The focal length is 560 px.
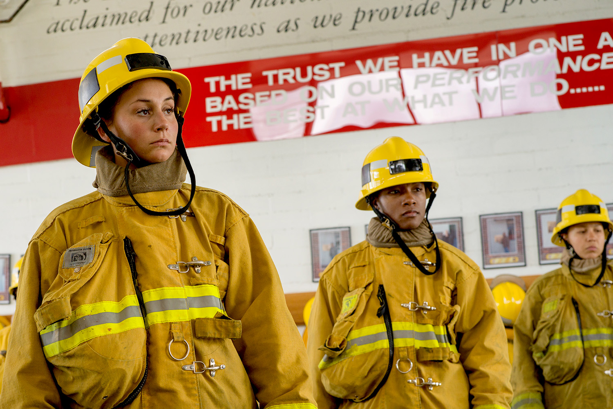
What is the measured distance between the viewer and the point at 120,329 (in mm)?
1537

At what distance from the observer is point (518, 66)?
486cm

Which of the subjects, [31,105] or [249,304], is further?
[31,105]

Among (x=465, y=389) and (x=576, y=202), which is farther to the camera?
(x=576, y=202)

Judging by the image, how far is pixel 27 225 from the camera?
559 cm

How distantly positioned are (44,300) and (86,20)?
16.0 ft

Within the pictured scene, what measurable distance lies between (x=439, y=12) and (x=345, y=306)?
337 cm

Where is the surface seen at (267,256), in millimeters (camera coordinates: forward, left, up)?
(1868, 128, -172)

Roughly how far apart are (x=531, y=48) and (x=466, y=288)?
2.98m

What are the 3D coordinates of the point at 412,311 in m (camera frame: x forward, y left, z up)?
(2.72, -0.51, -0.52)

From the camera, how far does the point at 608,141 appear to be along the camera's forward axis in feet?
16.0

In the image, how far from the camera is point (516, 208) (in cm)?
495

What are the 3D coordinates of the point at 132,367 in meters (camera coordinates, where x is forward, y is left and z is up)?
(1.49, 0.46, -0.43)

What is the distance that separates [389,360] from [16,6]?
5.35m

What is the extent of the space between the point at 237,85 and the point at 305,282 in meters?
1.95

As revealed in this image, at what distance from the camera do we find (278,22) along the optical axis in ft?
17.7

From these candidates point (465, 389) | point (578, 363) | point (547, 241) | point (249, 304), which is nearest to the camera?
point (249, 304)

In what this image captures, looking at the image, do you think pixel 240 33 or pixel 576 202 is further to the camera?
pixel 240 33

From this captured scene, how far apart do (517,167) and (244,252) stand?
3809 millimetres

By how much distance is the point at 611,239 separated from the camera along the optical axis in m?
4.84

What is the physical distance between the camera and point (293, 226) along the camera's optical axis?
5.22 meters

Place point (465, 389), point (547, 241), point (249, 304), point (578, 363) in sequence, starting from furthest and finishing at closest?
point (547, 241) > point (578, 363) > point (465, 389) > point (249, 304)

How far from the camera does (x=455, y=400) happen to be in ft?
8.54
